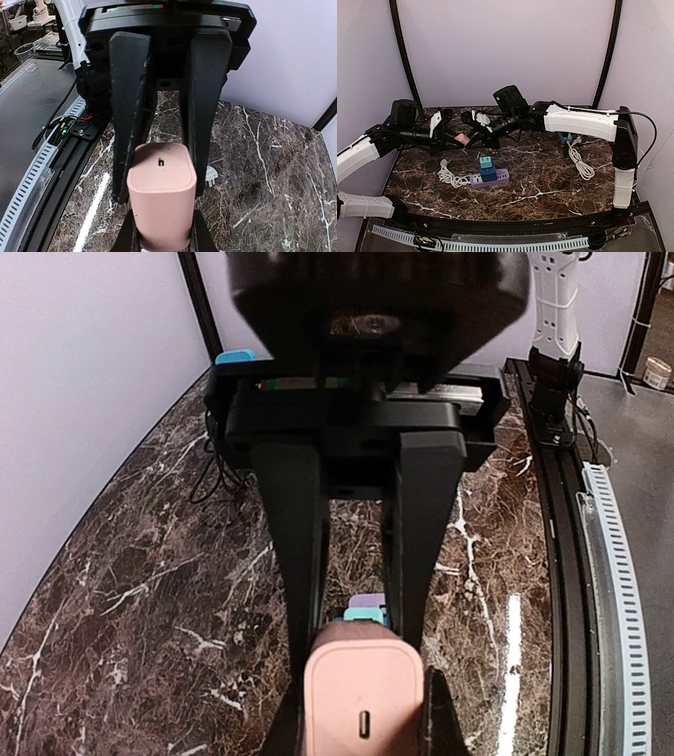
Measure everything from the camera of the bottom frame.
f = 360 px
**For this photo, is the pink plug seen at <363, 694> or pixel <255, 512> closer to the camera?**
The pink plug seen at <363, 694>.

**How far is pixel <247, 585> from me, looking through this camera? Answer in cm.**
40.7 cm.

**I'm checking: pixel <384, 640> further than 4 cm from the camera?**
Yes.

**How far from the camera would you say pixel <206, 339> is? Answer in cm.**
84.3 cm.

**How do pixel <191, 721> and pixel <524, 588> compare, which is closer to the camera?**
Pixel <191, 721>.

**quick q: pixel <211, 566> under 100 cm from the cam?**
Yes.

